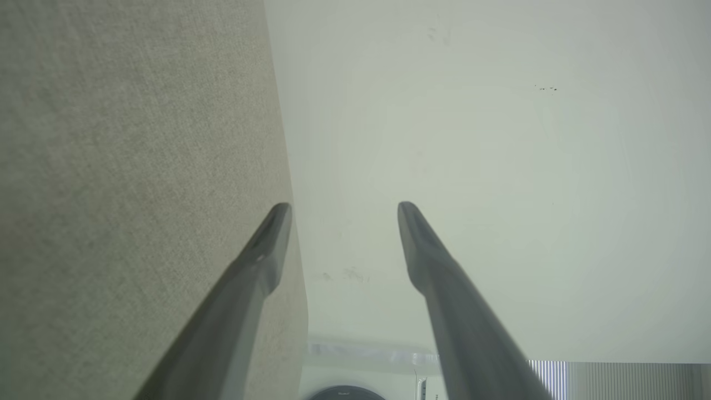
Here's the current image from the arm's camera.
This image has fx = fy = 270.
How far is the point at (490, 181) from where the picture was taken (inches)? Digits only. 27.8
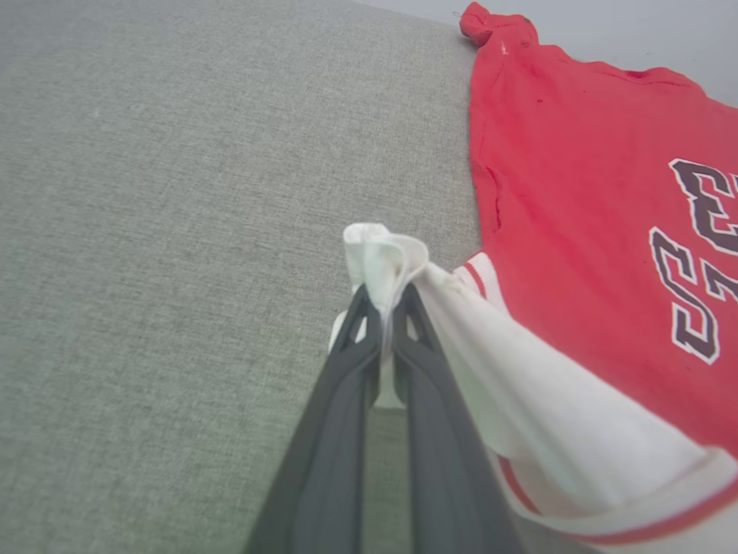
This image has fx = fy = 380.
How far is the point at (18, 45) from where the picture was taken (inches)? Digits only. 9.3
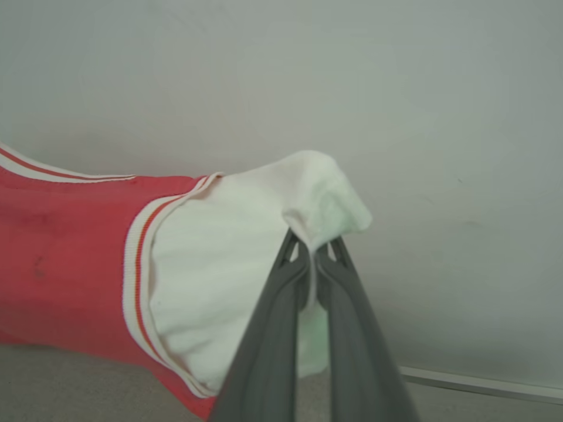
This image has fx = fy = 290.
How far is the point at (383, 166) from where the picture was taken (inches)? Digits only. 10.8
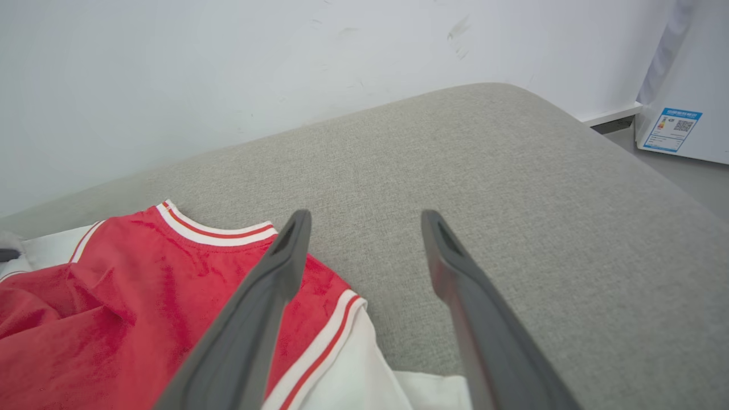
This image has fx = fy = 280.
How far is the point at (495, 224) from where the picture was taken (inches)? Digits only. 8.4
